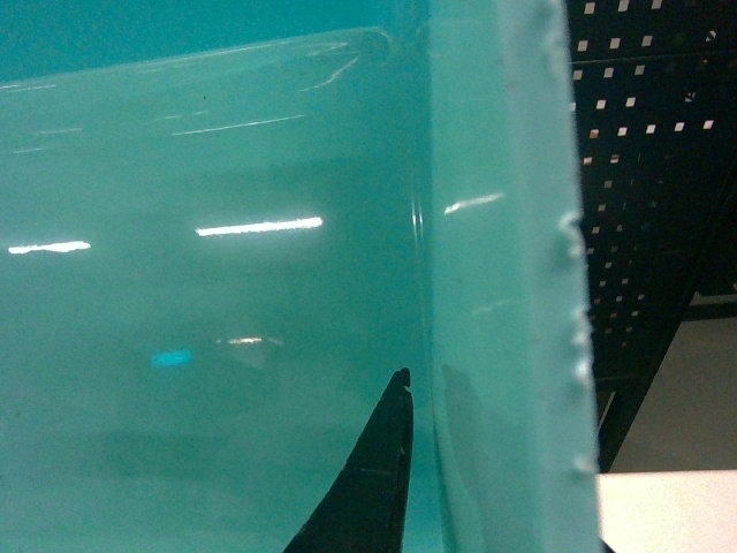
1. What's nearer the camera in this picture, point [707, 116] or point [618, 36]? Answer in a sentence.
Out of point [707, 116] and point [618, 36], closest to the camera is point [618, 36].
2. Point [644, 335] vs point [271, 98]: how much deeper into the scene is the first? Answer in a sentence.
The depth of point [644, 335] exceeds that of point [271, 98] by 21.5 in.
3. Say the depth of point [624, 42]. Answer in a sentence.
From the lens, point [624, 42] is about 17.8 in away.
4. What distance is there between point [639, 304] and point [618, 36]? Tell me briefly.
Straight-line distance, point [639, 304] to point [618, 36]: 15.6 in.
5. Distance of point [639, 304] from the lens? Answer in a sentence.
Point [639, 304] has a depth from the camera of 27.0 in.
